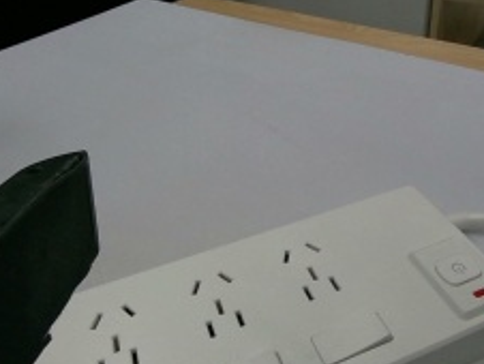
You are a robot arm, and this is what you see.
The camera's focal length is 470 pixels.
**Question:** Should a centred tool travel away from or towards the right side of the frame to grab the white power strip seen at (354, 302)?
**Answer:** Towards

**Question:** With the camera turning rightward, would whatever is at the centre of the current view leave the shot earlier or later than the switch seen at (358, 332)?
**Answer:** Earlier

